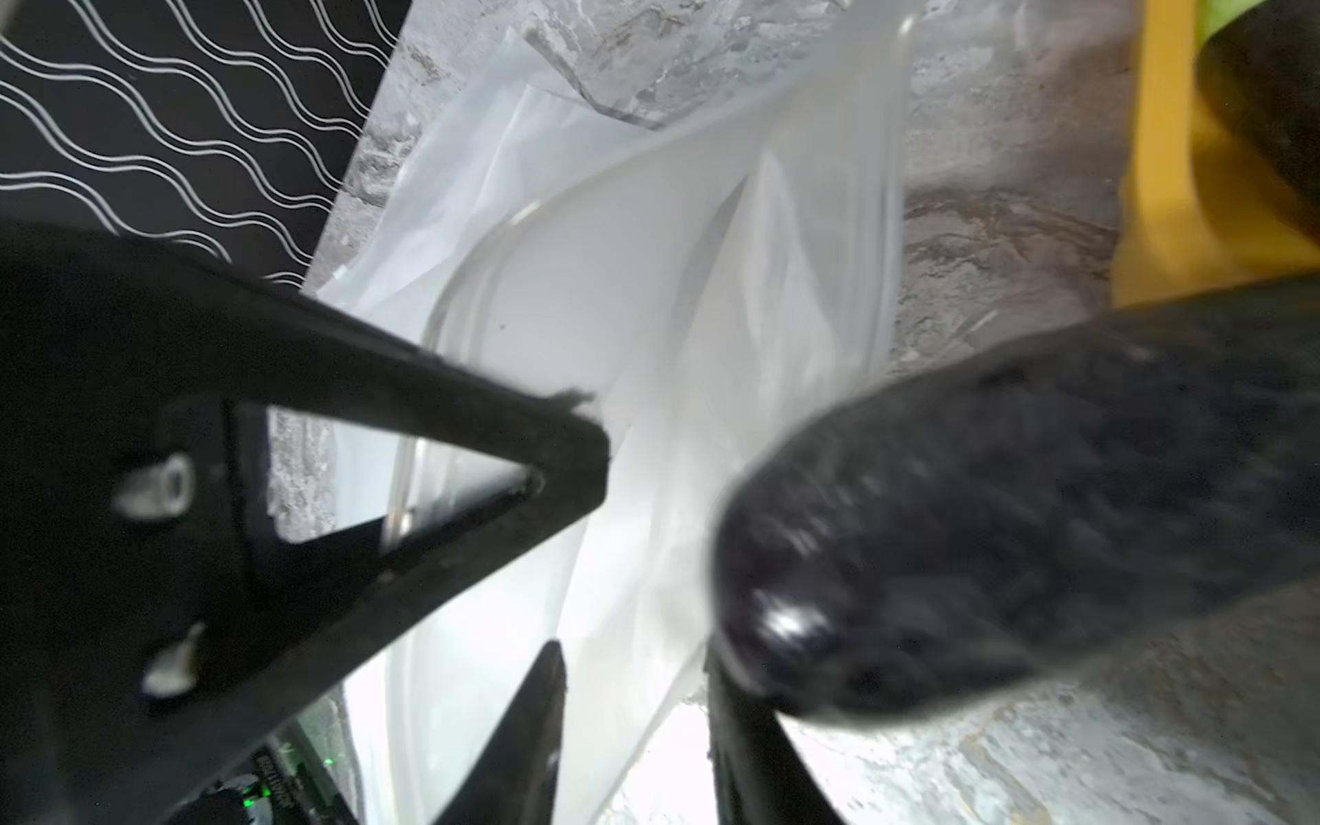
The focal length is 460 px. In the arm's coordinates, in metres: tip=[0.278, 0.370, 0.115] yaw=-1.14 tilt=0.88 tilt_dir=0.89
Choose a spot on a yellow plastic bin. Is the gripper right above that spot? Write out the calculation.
Yellow plastic bin: pixel (1184, 207)
Where the gripper would land: (765, 617)
Error right in the image ≈ 0.110 m
Error up in the image ≈ 0.085 m
Image right, in the arm's axes = (cos(yaw), sin(yaw)) = (cos(-1.14), sin(-1.14)) = (0.418, -0.909)
Image up, in the arm's axes = (-sin(yaw), cos(yaw)) = (0.909, 0.418)
Move = error right * image right + error up * image up = 0.110 * (0.418, -0.909) + 0.085 * (0.909, 0.418) = (0.123, -0.064) m
Target = tip + move = (0.278, 0.370) + (0.123, -0.064) = (0.401, 0.306) m
Distance to move = sqrt(0.123^2 + (-0.064)^2) = 0.139 m
Lined up (within 0.02 m)? 0.139 >= 0.02, so no
